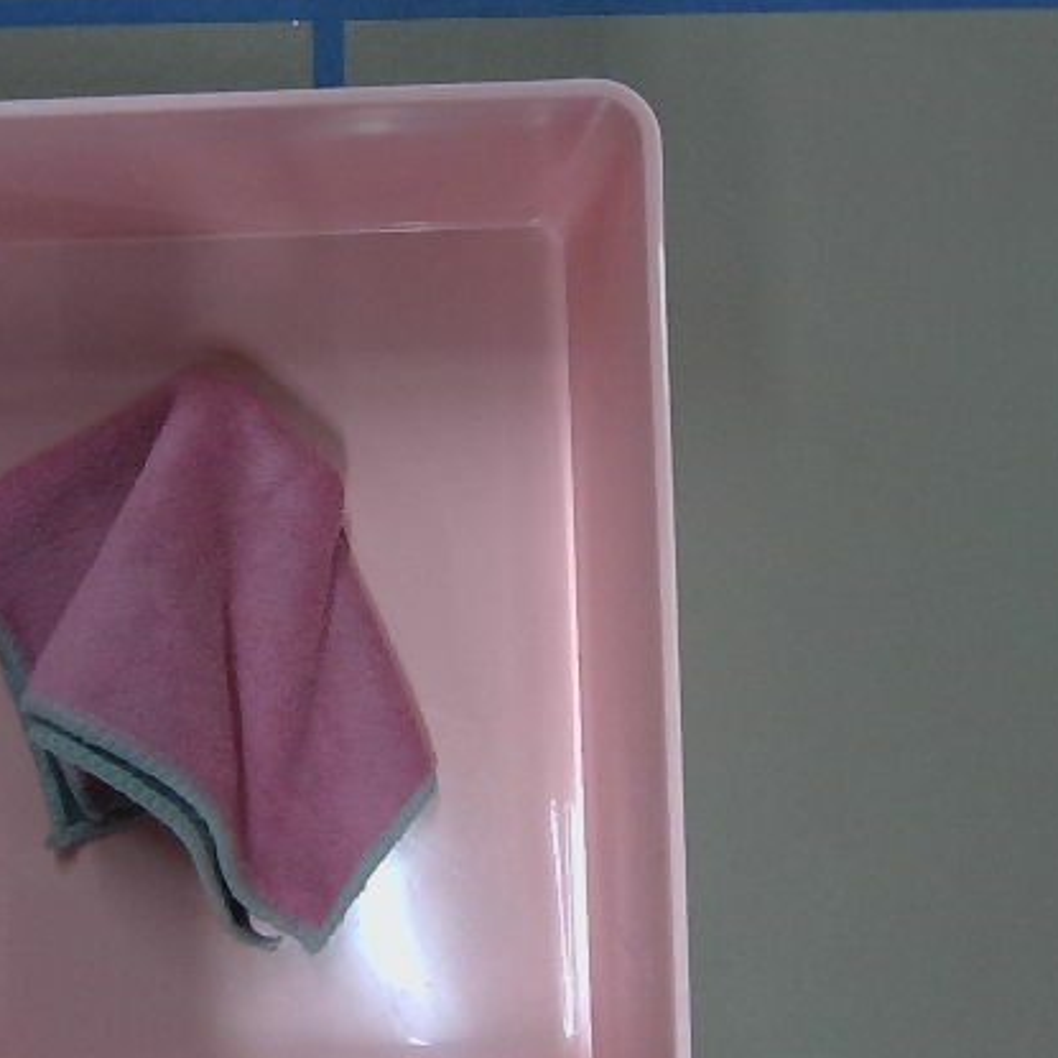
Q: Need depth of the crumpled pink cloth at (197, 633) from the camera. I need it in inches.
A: 12.9 in
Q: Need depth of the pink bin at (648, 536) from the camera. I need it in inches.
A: 11.2 in
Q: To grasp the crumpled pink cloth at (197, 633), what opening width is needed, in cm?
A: 11.1 cm
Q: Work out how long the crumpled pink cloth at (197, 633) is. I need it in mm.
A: 174 mm
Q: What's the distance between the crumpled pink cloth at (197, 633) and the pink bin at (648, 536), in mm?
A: 128 mm
